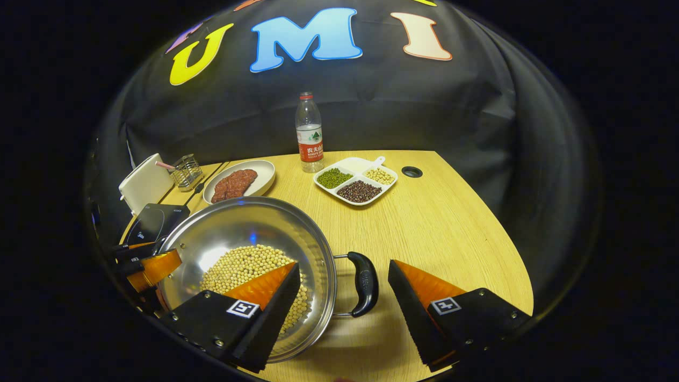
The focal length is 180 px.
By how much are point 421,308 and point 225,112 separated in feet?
2.237

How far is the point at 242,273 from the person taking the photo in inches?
7.69

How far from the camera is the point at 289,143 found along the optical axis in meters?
0.517

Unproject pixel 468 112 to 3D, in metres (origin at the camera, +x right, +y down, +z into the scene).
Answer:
(0.417, -0.293, 0.384)

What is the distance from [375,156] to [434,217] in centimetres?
28.1

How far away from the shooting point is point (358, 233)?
0.263 metres

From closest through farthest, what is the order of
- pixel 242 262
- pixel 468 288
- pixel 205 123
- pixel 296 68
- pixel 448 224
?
pixel 468 288
pixel 242 262
pixel 448 224
pixel 296 68
pixel 205 123

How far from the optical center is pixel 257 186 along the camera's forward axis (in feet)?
1.283

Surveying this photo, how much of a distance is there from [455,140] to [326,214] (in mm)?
497

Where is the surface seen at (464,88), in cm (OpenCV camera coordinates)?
(39.0, -37.2, 33.5)

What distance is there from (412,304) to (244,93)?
0.643 meters

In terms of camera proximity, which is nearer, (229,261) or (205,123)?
(229,261)

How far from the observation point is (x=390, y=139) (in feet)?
1.612

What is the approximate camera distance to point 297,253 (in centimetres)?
21.4

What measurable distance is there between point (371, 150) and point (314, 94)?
26.2 cm

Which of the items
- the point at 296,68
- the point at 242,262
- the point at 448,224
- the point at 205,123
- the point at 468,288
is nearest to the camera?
the point at 468,288

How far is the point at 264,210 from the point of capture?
0.233m

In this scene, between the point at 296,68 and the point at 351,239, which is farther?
the point at 296,68

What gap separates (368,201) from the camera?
298 millimetres

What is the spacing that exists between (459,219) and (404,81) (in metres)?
0.431

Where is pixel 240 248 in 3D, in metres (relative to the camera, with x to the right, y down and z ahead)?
(-0.162, 0.105, 0.233)

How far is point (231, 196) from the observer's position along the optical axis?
0.337 m

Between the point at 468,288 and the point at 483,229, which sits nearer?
the point at 468,288
